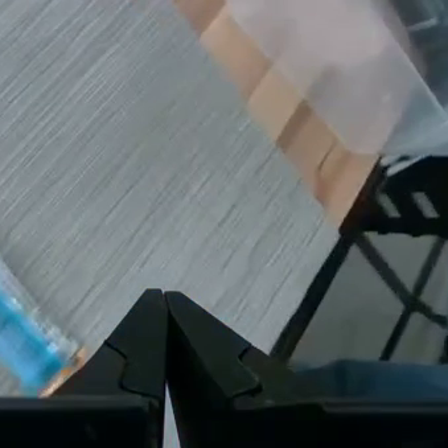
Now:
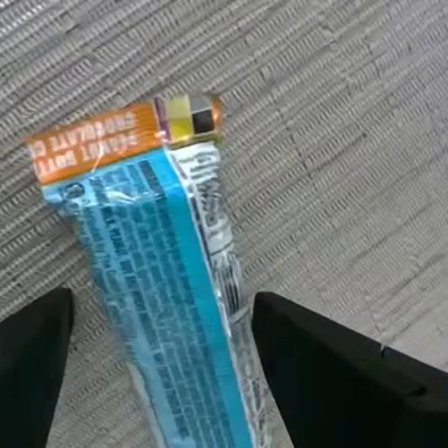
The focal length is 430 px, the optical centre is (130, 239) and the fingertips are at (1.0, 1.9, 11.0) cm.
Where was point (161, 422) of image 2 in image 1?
out of view
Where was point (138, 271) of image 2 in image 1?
out of view
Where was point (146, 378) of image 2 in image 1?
out of view
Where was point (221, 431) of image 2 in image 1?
[13, 325]
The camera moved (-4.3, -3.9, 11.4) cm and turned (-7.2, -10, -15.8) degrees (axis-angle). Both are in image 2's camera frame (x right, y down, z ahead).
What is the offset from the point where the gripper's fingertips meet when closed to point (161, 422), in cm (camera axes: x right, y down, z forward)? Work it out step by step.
In image 1: out of view, so can't triangulate
Estimated depth ≈ 10.5 cm
Right of the camera = (x - centre x) · depth / focal length = (161 - 130) · 10.5 / 430 = 0.8 cm
Down from the camera = (y - centre y) · depth / focal length = (422 - 239) · 10.5 / 430 = 4.5 cm
From the fingertips = (right, down, depth) - fingertips = (0.8, 4.5, 10.5) - (1.0, 1.9, 11.0) = (-0.2, 2.6, -0.5) cm
Between the fingers? no
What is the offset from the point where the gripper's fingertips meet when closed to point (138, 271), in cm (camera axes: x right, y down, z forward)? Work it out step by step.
In image 1: out of view, so can't triangulate
Estimated depth ≈ 9.0 cm
Right of the camera = (x - centre x) · depth / focal length = (138 - 130) · 9.0 / 430 = 0.2 cm
Down from the camera = (y - centre y) · depth / focal length = (271 - 239) · 9.0 / 430 = 0.7 cm
From the fingertips = (right, down, depth) - fingertips = (0.2, 0.7, 9.0) - (1.0, 1.9, 11.0) = (-0.8, -1.2, -2.0) cm
Between the fingers? no
